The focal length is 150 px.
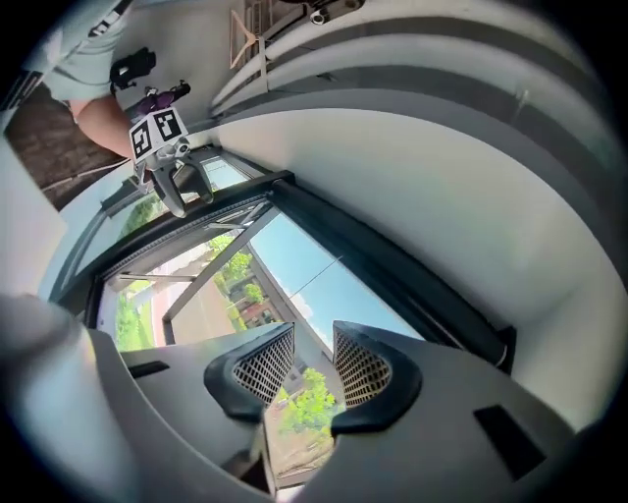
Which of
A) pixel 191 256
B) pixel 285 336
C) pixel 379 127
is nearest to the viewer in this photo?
pixel 285 336

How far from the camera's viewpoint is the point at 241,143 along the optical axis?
2.673 ft

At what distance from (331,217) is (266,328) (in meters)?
0.350

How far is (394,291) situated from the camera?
0.978ft

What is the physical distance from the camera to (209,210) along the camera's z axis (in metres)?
0.432

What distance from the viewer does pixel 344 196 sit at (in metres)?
0.447

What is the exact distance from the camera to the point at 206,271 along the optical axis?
1.681 feet

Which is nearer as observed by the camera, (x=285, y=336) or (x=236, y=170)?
(x=285, y=336)

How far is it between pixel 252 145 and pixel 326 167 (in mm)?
586

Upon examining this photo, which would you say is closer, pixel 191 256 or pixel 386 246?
pixel 386 246

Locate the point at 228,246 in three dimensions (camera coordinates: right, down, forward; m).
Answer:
(-0.330, -0.011, 0.543)

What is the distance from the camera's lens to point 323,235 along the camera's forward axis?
40.0cm

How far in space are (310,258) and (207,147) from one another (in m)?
2.027

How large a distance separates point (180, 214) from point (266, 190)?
373 millimetres

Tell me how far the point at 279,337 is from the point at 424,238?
376 millimetres

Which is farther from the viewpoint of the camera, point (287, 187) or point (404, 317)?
point (287, 187)

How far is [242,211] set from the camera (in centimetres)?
50.8

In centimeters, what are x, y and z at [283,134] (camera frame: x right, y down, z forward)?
(-11.2, -45.0, 49.2)

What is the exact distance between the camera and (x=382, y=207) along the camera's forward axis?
36.4cm

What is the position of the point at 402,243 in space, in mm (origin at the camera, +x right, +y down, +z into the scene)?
(245, -16, 364)

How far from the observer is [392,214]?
13.74 inches

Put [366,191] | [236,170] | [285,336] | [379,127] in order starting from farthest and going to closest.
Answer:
[236,170]
[366,191]
[379,127]
[285,336]

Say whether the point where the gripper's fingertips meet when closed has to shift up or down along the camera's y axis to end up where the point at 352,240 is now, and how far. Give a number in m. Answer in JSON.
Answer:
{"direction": "up", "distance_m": 0.075}

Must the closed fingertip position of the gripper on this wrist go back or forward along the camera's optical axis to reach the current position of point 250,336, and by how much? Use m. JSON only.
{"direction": "back", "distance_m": 0.029}

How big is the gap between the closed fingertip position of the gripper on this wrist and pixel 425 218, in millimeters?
342

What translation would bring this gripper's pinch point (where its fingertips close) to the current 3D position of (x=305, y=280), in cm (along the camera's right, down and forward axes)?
(-1.1, 4.1, 32.8)

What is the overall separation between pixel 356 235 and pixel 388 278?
12.8 cm
